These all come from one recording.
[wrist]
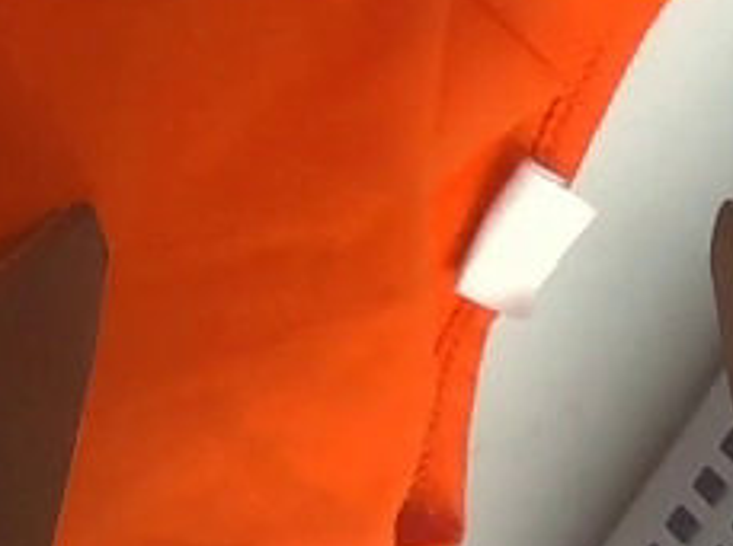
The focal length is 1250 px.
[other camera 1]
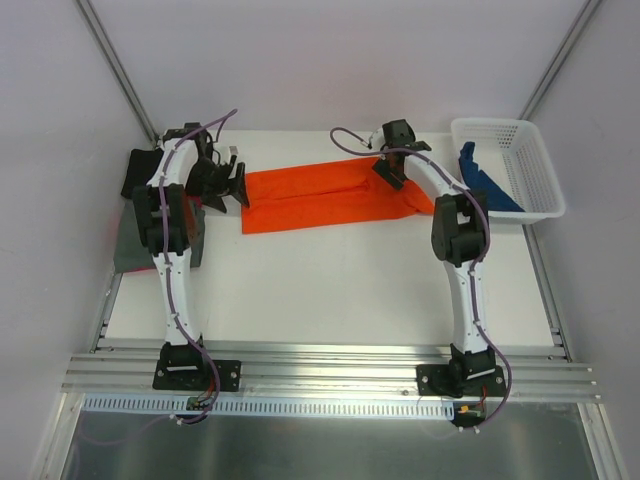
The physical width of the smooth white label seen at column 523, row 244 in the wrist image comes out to 0.026 meters.
